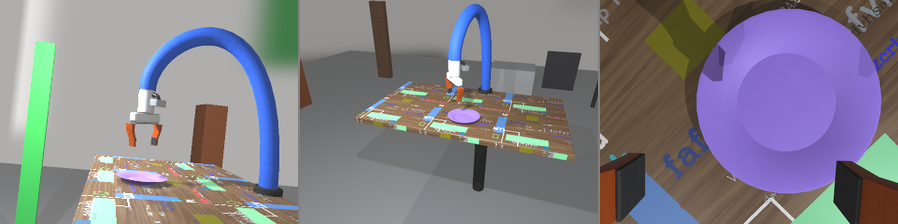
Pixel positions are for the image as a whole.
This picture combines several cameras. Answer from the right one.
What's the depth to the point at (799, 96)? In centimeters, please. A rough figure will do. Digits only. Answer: 24
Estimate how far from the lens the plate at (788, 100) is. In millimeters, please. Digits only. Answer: 236
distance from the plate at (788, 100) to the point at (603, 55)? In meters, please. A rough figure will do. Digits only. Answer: 0.18
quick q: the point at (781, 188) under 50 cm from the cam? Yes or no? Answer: yes
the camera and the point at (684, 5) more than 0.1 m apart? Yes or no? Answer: yes
